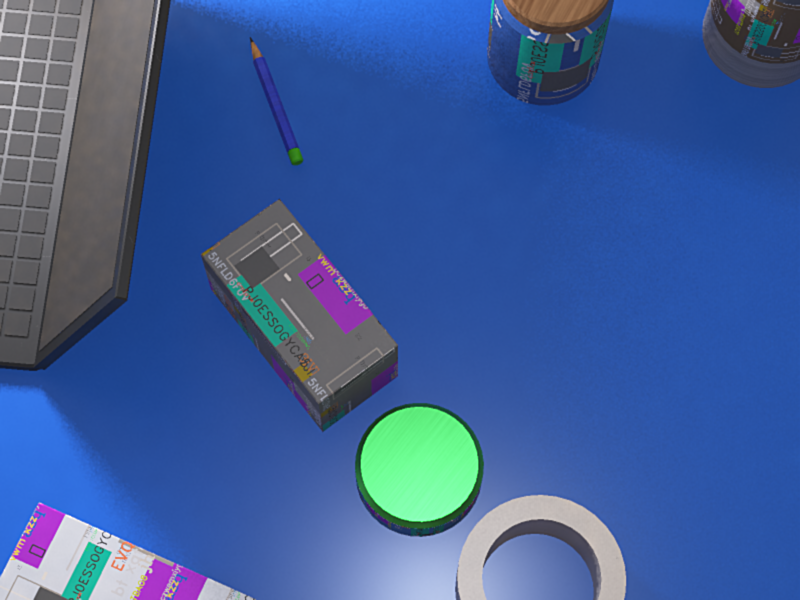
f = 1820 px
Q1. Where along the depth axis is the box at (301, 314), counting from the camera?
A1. ~3.9 feet

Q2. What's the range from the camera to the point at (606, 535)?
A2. ~3.8 feet

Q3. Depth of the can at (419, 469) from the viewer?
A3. ~3.9 feet

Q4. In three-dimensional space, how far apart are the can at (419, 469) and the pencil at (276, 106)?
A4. ~1.0 feet

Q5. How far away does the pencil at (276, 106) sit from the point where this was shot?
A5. ~4.3 feet

